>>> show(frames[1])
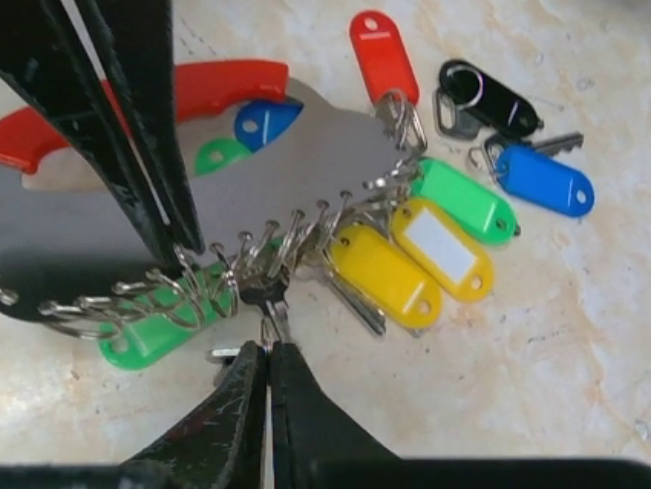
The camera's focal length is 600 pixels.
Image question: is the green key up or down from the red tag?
Down.
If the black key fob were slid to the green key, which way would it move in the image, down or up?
Down.
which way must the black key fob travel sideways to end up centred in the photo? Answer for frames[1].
Left.
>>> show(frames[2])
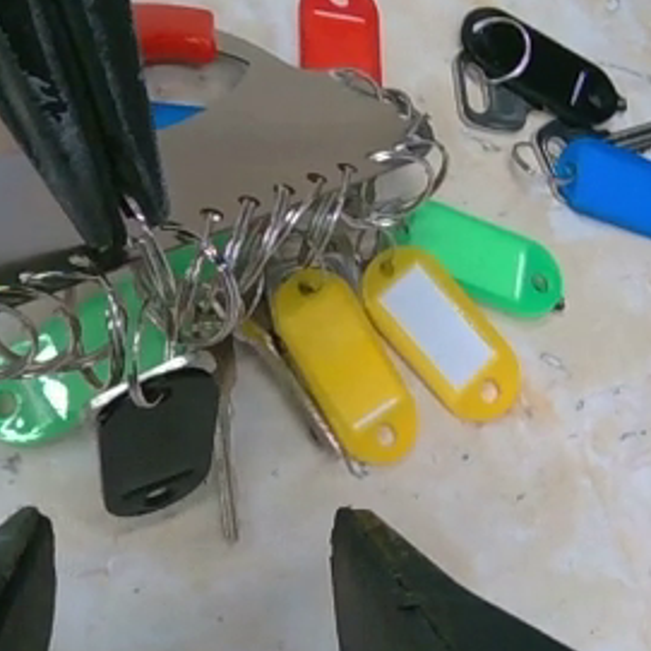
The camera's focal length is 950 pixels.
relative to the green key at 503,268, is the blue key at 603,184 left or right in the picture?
Right.
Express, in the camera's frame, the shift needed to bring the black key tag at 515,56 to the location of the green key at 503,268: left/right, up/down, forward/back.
Left: 0.9 cm, down: 6.0 cm, back: 1.7 cm.
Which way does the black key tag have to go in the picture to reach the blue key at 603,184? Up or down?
Down.
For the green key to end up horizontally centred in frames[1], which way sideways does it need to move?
Left.
